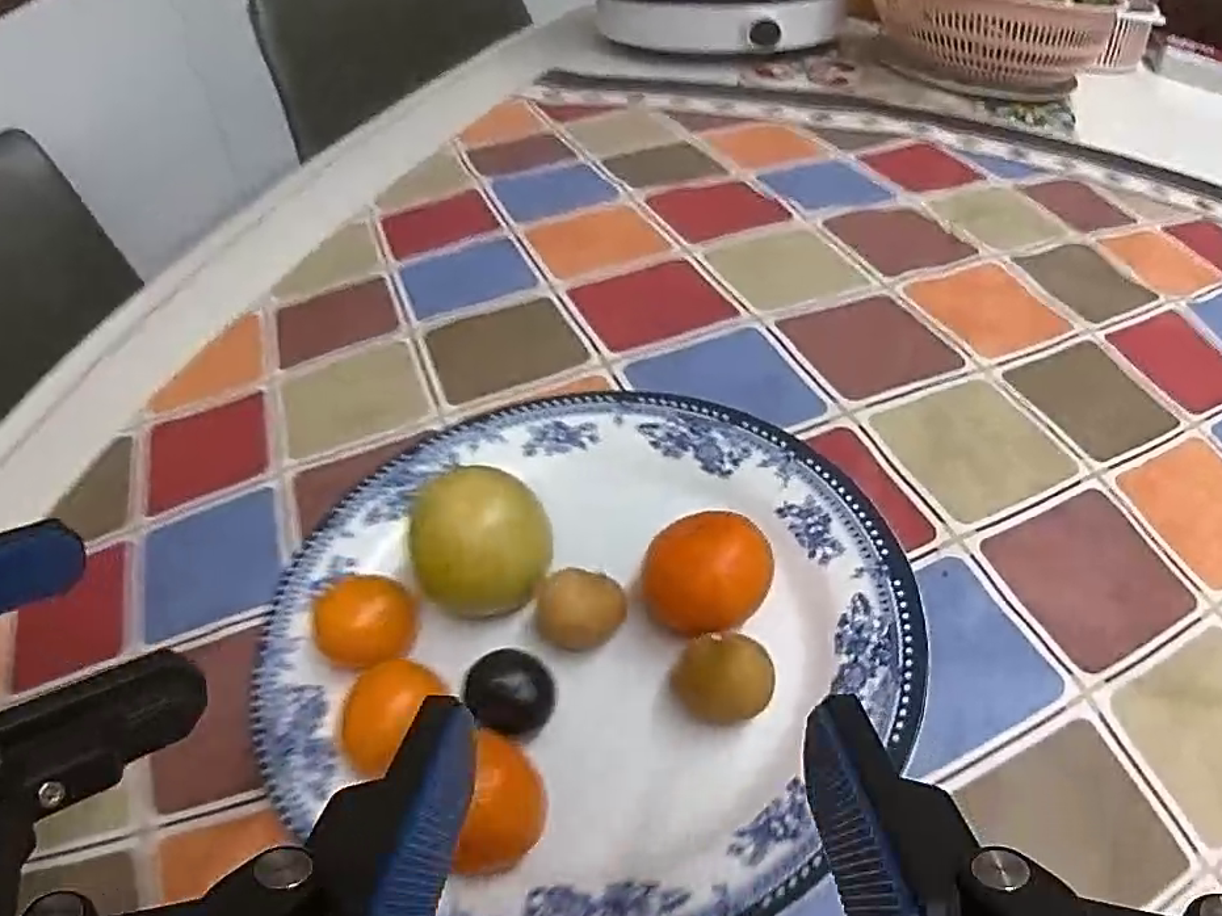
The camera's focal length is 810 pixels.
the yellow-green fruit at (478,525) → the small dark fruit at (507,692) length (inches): 2
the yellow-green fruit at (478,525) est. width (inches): 2
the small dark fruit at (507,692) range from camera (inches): 9
